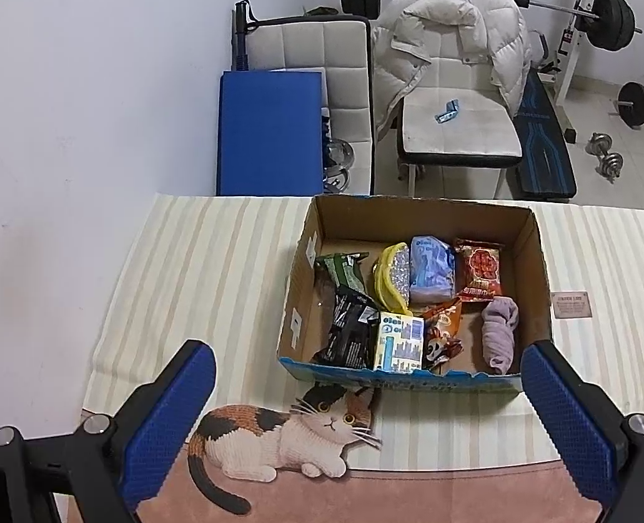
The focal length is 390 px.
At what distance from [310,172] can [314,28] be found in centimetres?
43.2

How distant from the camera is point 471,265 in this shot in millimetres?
545

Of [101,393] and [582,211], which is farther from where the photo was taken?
[582,211]

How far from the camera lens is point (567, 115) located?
180.3 cm

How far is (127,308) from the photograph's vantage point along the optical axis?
0.63m

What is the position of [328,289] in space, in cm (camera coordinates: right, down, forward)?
(1.0, 4.4, 60.1)

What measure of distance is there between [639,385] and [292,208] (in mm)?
697

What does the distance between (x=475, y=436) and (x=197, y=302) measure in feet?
1.58

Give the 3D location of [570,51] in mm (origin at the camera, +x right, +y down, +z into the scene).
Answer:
(1346, -1144, 1531)

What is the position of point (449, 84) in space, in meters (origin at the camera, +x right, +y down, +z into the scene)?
(0.488, -0.689, 1.314)

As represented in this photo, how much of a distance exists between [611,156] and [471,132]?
3.255 ft

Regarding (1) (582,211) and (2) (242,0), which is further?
(2) (242,0)

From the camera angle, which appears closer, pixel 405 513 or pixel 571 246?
pixel 405 513

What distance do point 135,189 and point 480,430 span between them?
732 millimetres

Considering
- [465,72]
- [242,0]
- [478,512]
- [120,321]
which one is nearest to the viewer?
[478,512]

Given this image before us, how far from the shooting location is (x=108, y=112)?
0.56 m

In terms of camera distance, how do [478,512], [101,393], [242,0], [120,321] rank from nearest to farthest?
[478,512] → [101,393] → [120,321] → [242,0]

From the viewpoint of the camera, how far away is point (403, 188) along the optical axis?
1598mm

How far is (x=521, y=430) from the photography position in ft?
1.48

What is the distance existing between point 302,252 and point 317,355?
0.489 ft

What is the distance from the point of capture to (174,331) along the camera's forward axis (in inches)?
23.59

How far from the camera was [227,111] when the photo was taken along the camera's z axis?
99.9 cm

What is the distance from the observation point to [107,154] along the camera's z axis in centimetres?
58.7
